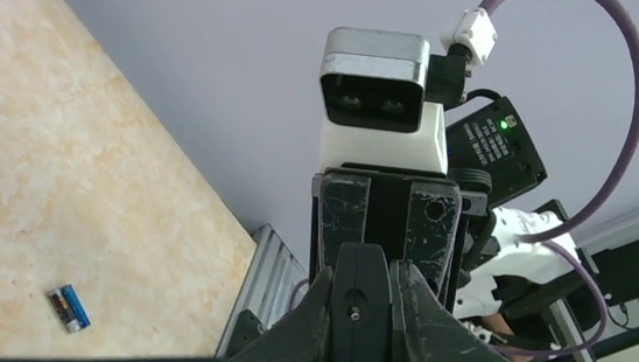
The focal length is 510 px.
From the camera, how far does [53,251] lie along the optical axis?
0.496m

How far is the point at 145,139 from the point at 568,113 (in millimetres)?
614

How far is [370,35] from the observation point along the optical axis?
20.2cm

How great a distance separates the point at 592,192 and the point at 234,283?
58.7 centimetres

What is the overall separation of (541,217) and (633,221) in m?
0.418

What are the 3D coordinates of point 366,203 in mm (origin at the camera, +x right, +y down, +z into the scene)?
(20, 10, 212)

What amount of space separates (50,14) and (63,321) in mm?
397

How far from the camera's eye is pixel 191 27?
74.6 cm

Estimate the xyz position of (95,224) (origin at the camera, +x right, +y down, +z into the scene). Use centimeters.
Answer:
(-23.6, 4.7, 55.6)

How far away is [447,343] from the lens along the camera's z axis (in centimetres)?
9.1

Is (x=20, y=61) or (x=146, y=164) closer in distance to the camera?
(x=20, y=61)

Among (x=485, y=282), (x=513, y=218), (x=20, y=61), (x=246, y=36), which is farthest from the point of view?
(x=246, y=36)

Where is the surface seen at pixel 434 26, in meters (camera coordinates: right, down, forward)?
(0.162, -0.216, 0.705)

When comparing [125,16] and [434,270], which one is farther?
[125,16]

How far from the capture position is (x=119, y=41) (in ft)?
2.507

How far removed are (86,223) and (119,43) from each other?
32.8cm

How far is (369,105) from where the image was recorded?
0.209m

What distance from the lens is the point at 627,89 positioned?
0.710 metres

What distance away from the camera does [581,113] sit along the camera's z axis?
735 mm

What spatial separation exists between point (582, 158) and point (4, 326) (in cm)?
76.8

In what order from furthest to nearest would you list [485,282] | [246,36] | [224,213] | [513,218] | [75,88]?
[224,213] → [246,36] → [75,88] → [485,282] → [513,218]

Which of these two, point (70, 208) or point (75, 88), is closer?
point (70, 208)

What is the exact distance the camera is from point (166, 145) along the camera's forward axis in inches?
29.34
